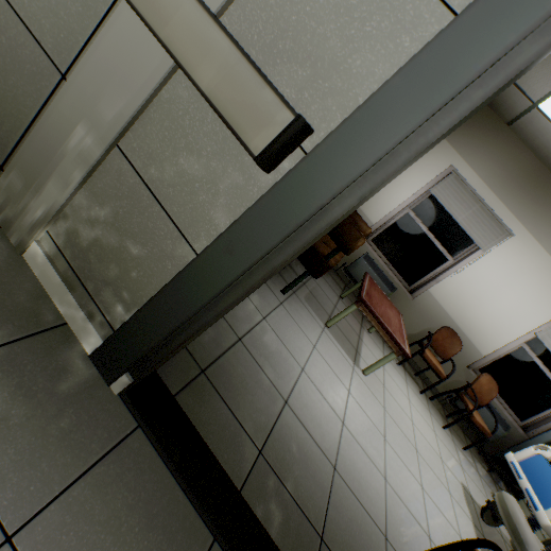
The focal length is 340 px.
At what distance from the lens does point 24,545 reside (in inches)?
35.2

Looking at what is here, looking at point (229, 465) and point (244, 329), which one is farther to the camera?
point (244, 329)

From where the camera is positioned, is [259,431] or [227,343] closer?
[259,431]

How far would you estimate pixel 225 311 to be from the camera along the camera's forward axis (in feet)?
3.98

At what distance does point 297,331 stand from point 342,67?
244 centimetres

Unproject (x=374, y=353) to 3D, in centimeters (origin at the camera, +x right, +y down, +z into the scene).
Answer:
(131, 102, 467)

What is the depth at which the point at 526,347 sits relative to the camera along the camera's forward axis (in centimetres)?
550

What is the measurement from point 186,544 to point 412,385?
460 centimetres

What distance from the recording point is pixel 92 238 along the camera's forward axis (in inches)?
50.2

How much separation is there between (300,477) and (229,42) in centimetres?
204

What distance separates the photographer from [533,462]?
11.6 ft

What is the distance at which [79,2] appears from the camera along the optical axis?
1.12 m

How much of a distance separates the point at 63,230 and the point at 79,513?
0.97 metres

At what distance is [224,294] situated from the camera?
1.15m

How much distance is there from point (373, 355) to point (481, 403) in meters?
2.11

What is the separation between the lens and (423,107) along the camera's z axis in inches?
34.1

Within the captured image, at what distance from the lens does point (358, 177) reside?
948 millimetres

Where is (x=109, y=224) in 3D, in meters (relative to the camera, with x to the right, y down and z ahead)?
(-0.62, -0.19, 1.24)

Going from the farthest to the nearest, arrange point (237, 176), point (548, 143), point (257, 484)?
point (548, 143) > point (257, 484) > point (237, 176)

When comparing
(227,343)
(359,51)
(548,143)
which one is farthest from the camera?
(548,143)

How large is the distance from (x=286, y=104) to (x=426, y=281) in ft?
17.8

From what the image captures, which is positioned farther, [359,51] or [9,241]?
[9,241]

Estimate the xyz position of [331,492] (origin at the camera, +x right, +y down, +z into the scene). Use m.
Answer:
(0.32, 1.25, 2.06)
